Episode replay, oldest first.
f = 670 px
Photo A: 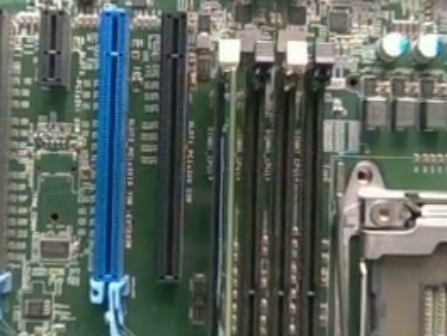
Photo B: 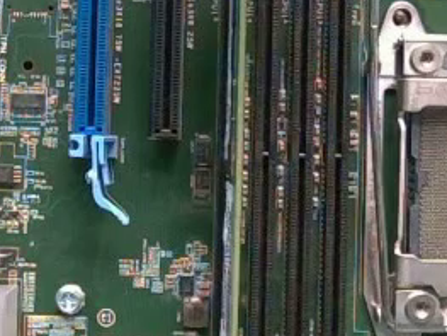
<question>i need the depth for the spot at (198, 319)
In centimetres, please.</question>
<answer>~19.2 centimeters</answer>
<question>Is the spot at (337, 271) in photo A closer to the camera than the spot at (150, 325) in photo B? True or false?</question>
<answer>False</answer>
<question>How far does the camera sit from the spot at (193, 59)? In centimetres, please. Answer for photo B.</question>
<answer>~19.2 centimeters</answer>
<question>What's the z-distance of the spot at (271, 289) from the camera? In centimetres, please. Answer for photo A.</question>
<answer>~23.3 centimeters</answer>
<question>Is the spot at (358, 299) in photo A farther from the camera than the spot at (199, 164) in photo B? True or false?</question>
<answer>True</answer>
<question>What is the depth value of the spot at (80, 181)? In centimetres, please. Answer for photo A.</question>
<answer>~23.2 centimeters</answer>
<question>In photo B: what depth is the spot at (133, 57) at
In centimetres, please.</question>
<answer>~19.0 centimeters</answer>
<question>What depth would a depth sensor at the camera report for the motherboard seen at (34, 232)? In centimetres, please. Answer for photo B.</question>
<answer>~18.9 centimeters</answer>
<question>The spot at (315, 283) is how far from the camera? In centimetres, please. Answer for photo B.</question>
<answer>~19.1 centimeters</answer>
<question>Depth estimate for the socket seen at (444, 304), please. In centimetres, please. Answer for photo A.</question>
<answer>~23.7 centimeters</answer>
